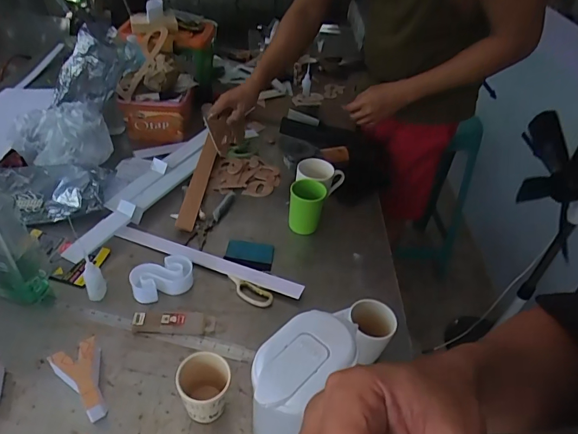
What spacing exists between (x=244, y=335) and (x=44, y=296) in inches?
14.96

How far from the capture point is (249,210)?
0.999 meters

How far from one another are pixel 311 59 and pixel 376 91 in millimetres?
572

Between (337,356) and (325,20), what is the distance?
175.7 centimetres

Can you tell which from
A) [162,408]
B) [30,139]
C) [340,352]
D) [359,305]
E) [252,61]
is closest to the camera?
[340,352]

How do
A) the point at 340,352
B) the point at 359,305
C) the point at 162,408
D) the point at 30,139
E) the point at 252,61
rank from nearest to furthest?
the point at 340,352 → the point at 162,408 → the point at 359,305 → the point at 30,139 → the point at 252,61

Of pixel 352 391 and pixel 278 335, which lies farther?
pixel 278 335

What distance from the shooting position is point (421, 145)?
44.23 inches

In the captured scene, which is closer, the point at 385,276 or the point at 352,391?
the point at 352,391

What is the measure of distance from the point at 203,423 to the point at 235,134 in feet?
2.407

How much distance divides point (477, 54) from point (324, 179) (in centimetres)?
40.9

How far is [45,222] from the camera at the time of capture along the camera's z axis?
878 mm

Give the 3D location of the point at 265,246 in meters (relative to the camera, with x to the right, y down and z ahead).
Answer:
(-0.051, 0.063, 0.889)

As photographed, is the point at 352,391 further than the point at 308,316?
No

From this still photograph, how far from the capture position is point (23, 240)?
67.1 cm

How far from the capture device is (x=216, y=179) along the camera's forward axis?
3.462 ft

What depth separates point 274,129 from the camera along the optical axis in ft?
4.324

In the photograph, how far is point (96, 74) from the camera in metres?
1.088

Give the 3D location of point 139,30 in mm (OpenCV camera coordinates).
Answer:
(-525, -656, 1414)

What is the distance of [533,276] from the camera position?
134.6cm

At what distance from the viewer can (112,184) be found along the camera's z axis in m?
1.024

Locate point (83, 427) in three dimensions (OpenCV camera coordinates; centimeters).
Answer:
(-29.6, 30.4, 57.4)

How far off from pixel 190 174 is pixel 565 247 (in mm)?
1063
